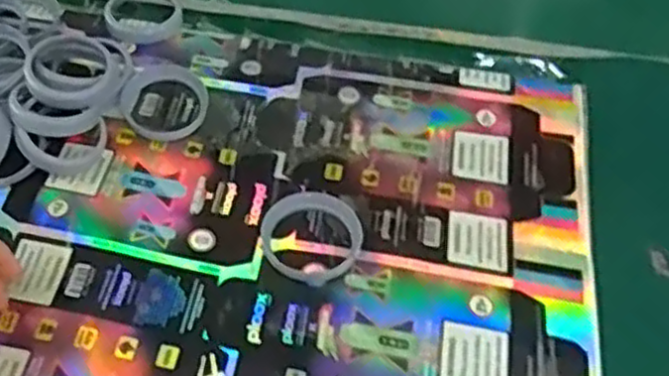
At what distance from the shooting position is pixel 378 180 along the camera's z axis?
1.618 ft

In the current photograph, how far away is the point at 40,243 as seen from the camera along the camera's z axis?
434mm

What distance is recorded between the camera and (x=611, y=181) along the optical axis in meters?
0.510

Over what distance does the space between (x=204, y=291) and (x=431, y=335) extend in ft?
0.428

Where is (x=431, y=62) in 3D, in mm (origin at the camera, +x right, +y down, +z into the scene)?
(68, -91, 553)

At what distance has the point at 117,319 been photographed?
413mm

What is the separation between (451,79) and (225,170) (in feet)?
0.581

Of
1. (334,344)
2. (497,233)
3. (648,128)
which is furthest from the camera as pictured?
(648,128)

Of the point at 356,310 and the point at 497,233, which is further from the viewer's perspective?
the point at 497,233

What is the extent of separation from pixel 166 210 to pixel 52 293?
8.7cm

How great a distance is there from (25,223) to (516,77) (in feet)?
1.159

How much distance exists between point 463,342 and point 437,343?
0.56 inches

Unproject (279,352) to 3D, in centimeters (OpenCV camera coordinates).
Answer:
(-3.1, 9.1, 41.2)

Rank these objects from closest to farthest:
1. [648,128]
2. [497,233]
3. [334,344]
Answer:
1. [334,344]
2. [497,233]
3. [648,128]

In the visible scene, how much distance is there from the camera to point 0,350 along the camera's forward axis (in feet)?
1.285

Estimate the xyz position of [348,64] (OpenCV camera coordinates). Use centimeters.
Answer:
(0.9, -8.9, 54.5)

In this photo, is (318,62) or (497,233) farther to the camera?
(318,62)

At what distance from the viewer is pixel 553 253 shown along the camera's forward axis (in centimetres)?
47.4

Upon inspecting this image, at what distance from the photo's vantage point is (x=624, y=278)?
467 millimetres

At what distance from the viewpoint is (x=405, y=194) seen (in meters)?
0.487

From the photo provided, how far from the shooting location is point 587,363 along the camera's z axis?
1.405 feet

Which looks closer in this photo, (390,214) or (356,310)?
(356,310)

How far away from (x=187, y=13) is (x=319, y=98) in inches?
5.14
